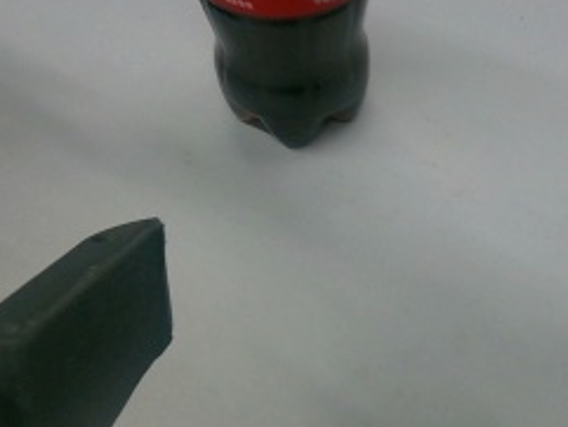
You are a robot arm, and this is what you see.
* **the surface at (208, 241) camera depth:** 19.4 centimetres.
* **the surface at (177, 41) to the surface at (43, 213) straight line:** 10.8 centimetres.
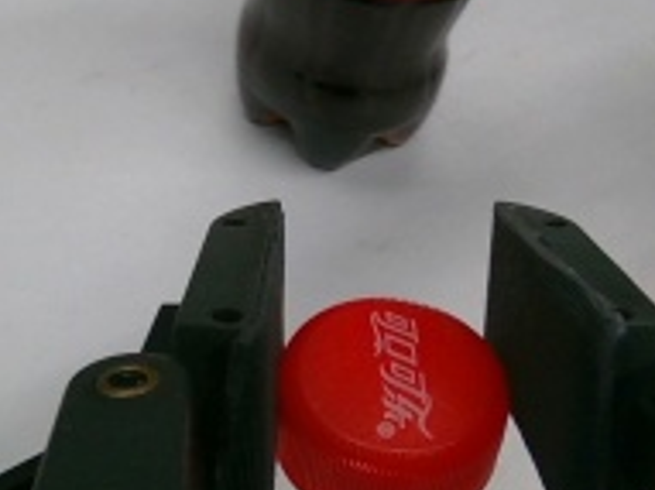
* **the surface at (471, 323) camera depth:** 20.5 centimetres.
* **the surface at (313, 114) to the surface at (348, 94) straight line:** 1.2 centimetres.
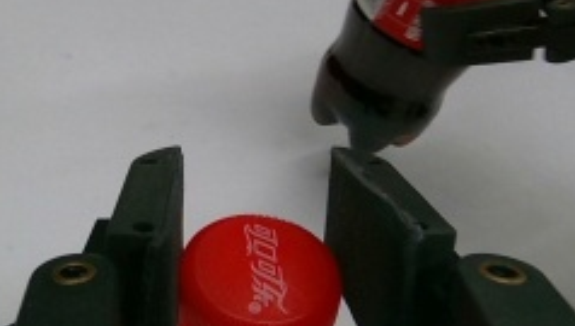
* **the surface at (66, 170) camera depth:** 25.2 centimetres.
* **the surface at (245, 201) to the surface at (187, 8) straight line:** 17.5 centimetres.
